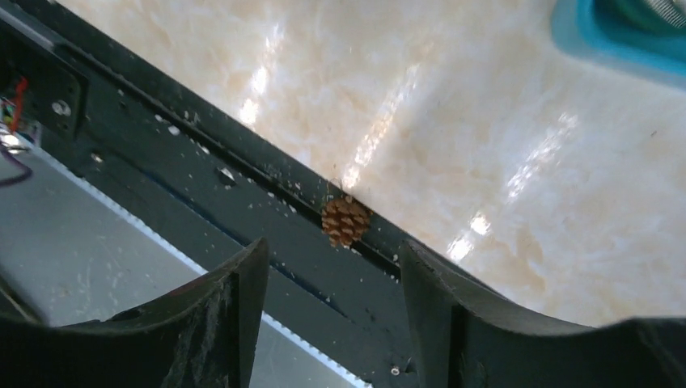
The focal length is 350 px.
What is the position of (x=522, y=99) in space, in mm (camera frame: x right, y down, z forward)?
(113, -61, 219)

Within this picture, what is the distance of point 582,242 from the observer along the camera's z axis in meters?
0.235

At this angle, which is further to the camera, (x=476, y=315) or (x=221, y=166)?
(x=221, y=166)

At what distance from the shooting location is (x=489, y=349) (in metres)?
0.060

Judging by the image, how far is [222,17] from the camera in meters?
0.264

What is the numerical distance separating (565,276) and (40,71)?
0.484m

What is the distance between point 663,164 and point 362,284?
0.724 ft

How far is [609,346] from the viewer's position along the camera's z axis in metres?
0.038

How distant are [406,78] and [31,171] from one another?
426mm

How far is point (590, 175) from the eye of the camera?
8.68 inches

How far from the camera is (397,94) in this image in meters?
0.242

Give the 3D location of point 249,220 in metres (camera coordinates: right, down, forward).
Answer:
(-0.085, 0.022, 0.316)

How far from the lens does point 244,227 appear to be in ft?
1.050

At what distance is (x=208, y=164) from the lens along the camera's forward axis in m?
0.312

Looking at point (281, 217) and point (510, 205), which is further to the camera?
point (281, 217)

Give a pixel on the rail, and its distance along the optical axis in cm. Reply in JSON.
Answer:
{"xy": [243, 202], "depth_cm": 31.2}

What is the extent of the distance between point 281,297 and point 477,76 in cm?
24.9
